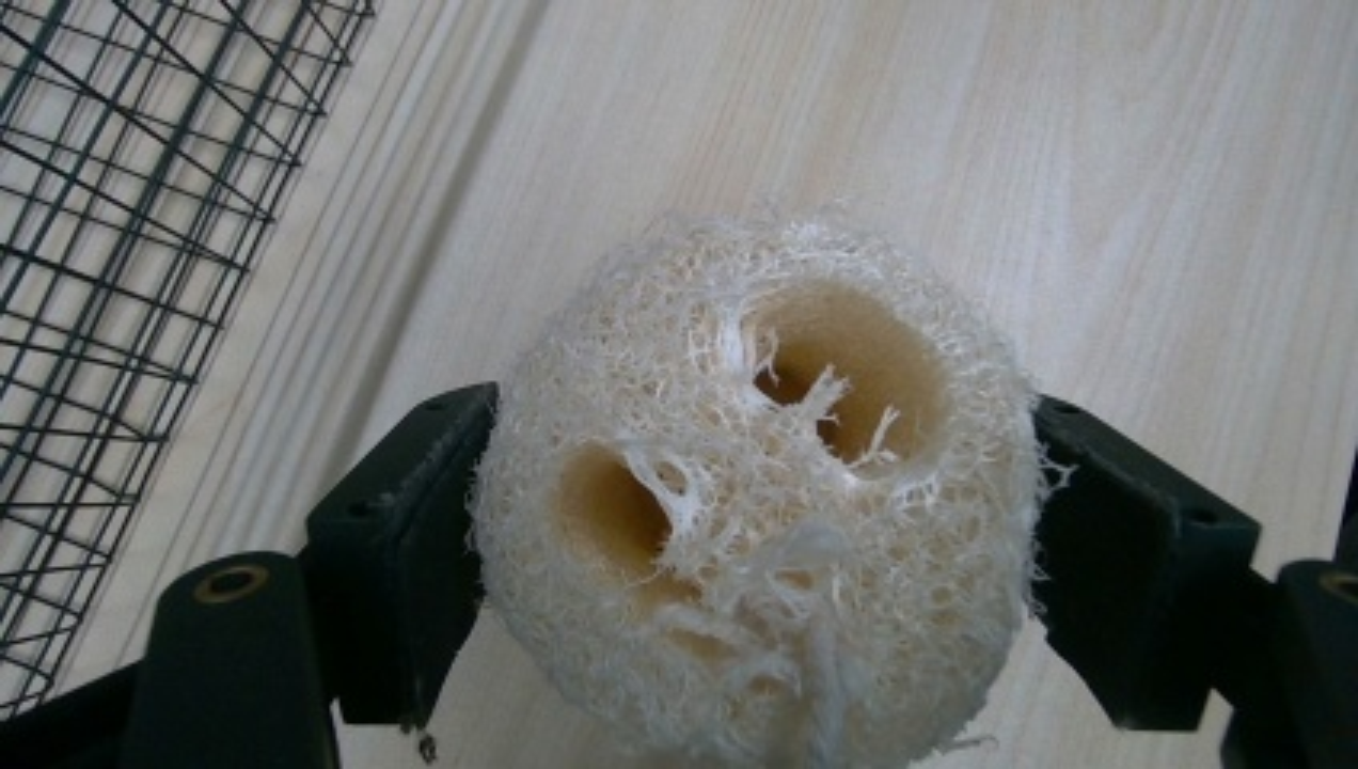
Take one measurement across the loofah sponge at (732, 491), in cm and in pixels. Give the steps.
True size: about 5.9 cm
Edges: (478, 491), (1039, 491)
Size in pixels = 1039 - 478 = 561 px
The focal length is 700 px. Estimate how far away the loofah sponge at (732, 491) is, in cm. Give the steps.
Depth = focal length * true size / size in pixels = 700 * 5.9 / 561 = 7.4 cm
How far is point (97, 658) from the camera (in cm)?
14.3
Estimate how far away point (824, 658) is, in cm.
6.4
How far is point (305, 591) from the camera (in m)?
0.063
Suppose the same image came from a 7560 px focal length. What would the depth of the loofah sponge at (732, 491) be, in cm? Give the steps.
Depth = focal length * true size / size in pixels = 7560 * 5.9 / 561 = 79.5 cm
